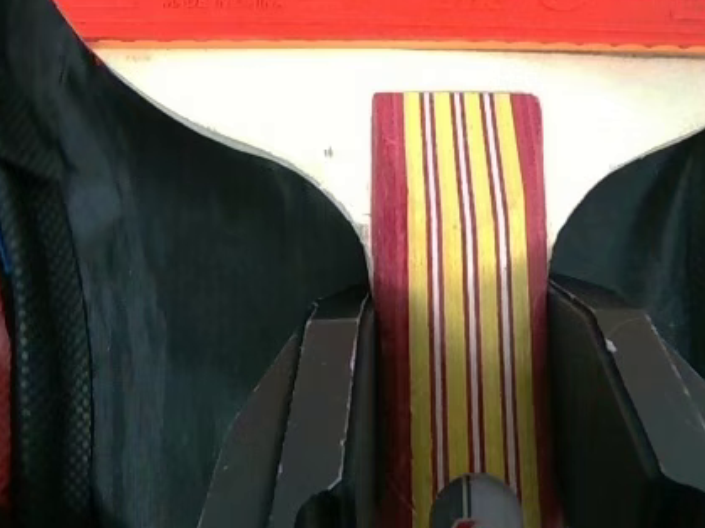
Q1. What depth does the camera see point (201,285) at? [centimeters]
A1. That's 11.3 cm.

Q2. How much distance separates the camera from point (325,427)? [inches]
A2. Approximately 2.6 in.

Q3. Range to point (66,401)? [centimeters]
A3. 10.8 cm.

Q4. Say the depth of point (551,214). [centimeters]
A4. Its depth is about 9.4 cm.

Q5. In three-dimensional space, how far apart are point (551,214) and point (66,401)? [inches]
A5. Somewhere around 3.2 in.

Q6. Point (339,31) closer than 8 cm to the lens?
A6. No.

